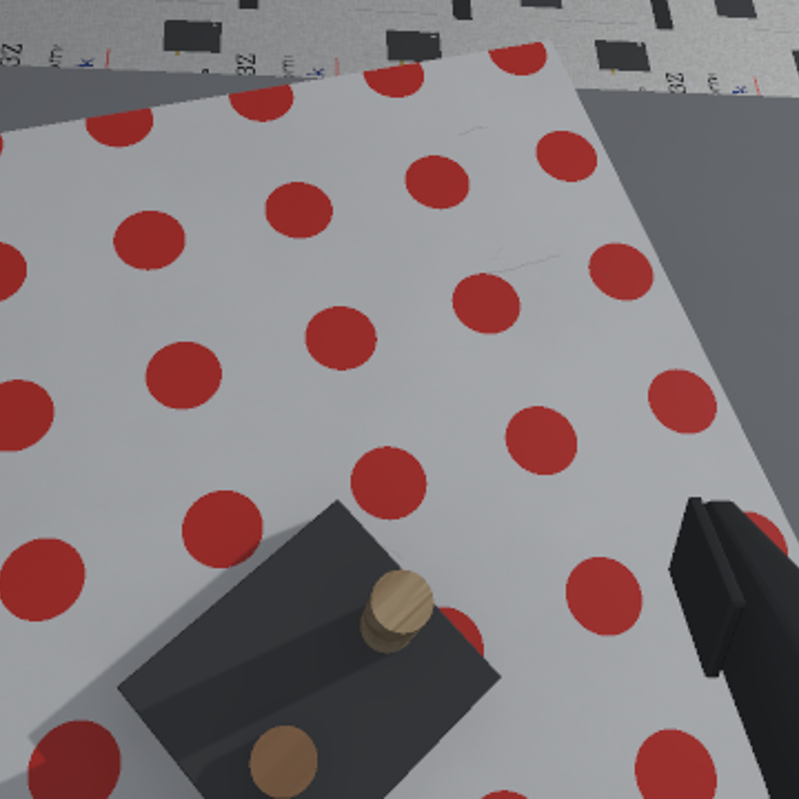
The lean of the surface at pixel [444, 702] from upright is 90 deg.
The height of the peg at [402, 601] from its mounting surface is 1.4 inches.
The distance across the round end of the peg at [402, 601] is 0.6 inches.
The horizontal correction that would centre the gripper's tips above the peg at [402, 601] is 0.8 inches.
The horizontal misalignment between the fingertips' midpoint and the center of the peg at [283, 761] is 1.3 inches.
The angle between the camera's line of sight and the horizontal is 66 deg.
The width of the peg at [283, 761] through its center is 0.6 inches.
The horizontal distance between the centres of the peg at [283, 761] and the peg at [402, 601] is 1.6 inches.
